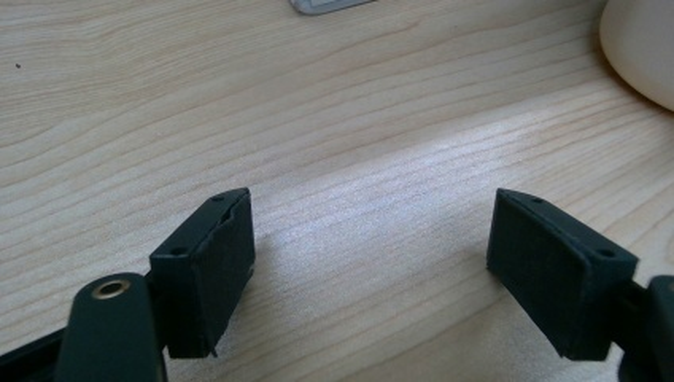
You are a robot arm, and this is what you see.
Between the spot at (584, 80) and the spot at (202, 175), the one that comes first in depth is the spot at (202, 175).
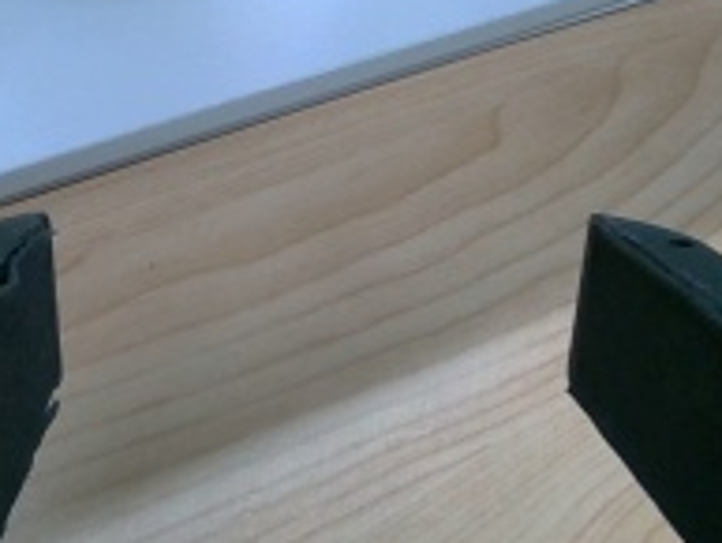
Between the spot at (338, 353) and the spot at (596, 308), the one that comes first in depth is the spot at (596, 308).
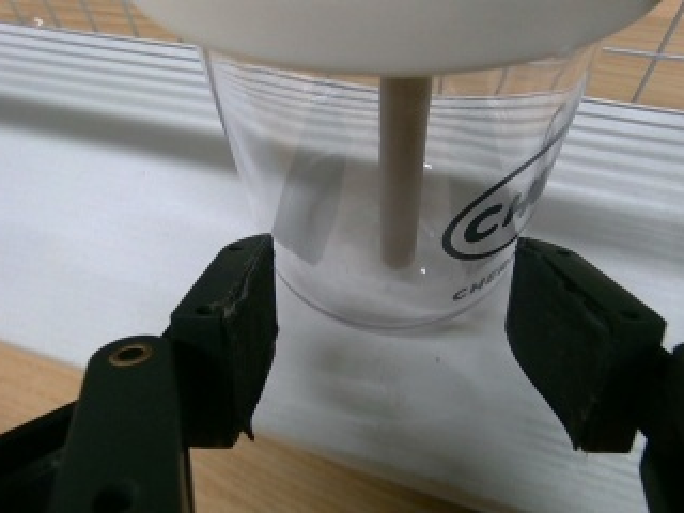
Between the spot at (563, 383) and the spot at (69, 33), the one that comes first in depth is the spot at (563, 383).
